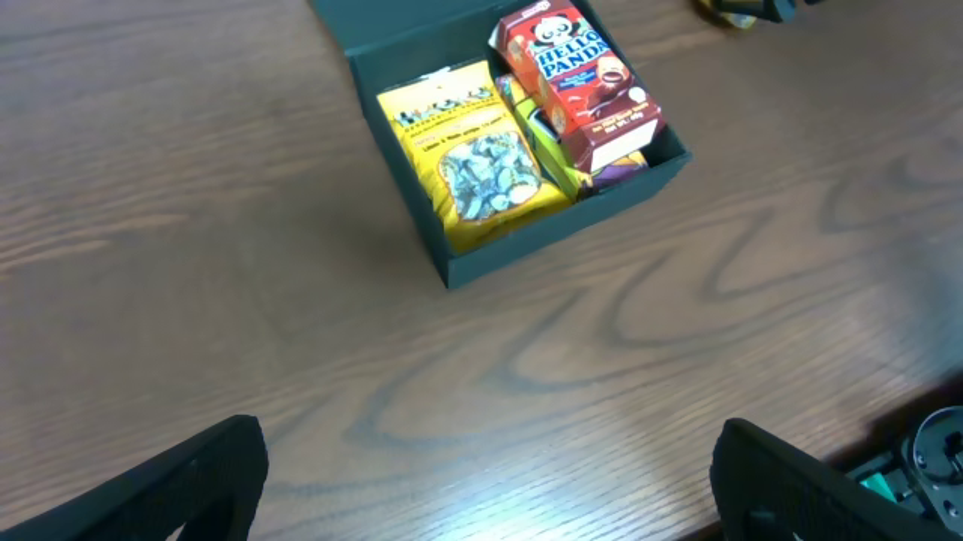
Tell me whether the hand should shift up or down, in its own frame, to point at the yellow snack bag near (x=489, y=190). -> Down.
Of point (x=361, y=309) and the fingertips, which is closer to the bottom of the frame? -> The fingertips.
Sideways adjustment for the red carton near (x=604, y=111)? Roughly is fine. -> 8 centimeters right.
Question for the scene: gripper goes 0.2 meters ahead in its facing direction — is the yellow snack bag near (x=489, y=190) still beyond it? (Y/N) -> Y.
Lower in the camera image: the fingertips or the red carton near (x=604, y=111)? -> The fingertips.
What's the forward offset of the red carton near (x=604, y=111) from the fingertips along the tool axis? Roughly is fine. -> 29 centimeters forward.
